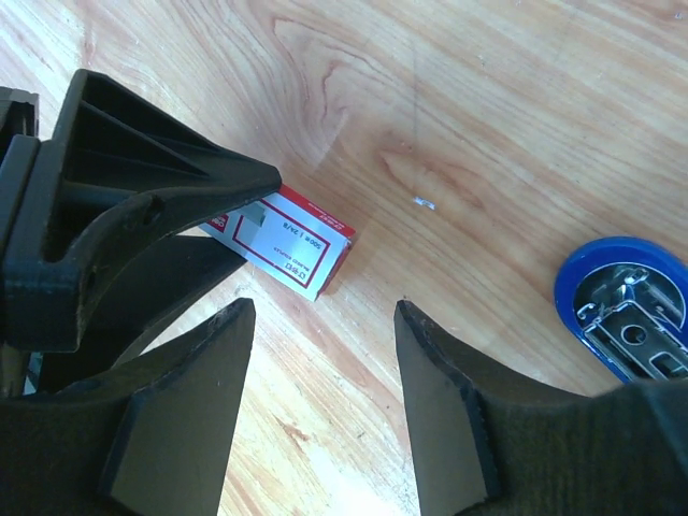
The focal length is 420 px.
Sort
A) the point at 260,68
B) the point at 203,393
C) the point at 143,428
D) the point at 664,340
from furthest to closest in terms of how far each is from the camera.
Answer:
the point at 260,68 → the point at 664,340 → the point at 203,393 → the point at 143,428

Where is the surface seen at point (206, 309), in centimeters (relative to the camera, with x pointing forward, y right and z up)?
(25.9, -8.3, -3.3)

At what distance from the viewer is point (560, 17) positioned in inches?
5.19

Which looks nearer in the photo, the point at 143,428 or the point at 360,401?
the point at 143,428

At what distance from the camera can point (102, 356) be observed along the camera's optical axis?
0.445 feet

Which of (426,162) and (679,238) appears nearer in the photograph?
(679,238)

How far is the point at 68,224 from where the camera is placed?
9.4 centimetres

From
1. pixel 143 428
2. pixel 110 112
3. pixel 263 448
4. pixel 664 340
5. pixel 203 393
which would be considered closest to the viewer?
pixel 143 428

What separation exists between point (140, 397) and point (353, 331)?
5.40 inches

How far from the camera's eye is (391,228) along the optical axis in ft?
0.58

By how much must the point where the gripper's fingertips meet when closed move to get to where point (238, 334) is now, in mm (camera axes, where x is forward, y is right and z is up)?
(-21, -25, -5)

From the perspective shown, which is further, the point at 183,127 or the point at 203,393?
the point at 183,127

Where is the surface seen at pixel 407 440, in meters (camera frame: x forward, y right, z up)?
(0.192, 0.031, -0.085)

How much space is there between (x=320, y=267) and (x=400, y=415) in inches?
3.13

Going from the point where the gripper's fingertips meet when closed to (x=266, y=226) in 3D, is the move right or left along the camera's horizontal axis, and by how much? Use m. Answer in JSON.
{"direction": "left", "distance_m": 0.026}

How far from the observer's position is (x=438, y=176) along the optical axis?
0.16 metres

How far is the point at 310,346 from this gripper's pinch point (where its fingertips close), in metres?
0.07

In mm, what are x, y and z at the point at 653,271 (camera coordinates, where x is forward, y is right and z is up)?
(123, 93, -5)

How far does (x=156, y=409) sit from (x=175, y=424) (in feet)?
0.04

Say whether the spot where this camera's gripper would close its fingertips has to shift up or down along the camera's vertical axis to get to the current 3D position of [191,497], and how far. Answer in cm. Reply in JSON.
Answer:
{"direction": "down", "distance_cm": 3.3}

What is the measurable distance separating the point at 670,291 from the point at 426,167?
0.292ft

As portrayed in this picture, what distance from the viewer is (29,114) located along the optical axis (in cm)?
12.7

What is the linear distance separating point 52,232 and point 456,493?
93 mm

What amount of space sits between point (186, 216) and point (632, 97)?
0.14 m

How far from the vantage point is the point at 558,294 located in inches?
5.54

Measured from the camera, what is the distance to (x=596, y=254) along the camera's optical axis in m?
0.13

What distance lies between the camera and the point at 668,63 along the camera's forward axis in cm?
11.9
